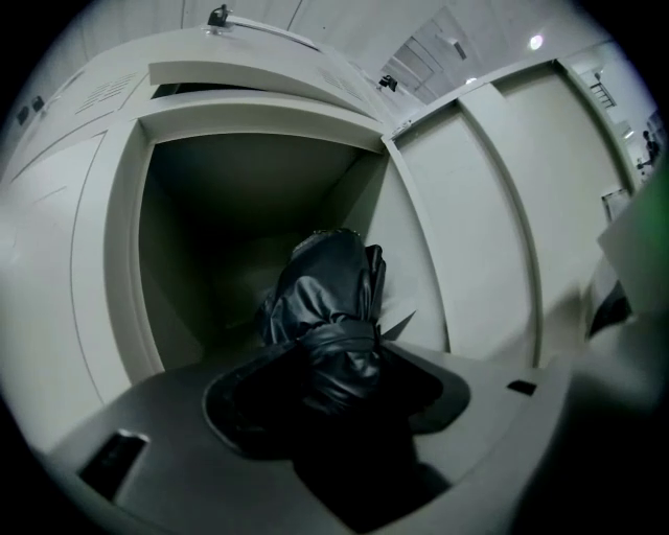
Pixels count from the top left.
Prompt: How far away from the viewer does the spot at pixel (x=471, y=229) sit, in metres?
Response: 0.129m

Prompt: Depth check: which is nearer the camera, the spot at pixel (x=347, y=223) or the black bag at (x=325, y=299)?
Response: the black bag at (x=325, y=299)

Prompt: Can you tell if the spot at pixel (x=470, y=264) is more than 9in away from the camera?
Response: no

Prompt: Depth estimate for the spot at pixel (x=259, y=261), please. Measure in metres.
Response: 0.404m

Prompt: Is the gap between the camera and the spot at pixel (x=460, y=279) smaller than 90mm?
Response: no

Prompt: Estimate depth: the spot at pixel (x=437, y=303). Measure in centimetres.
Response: 17.7cm

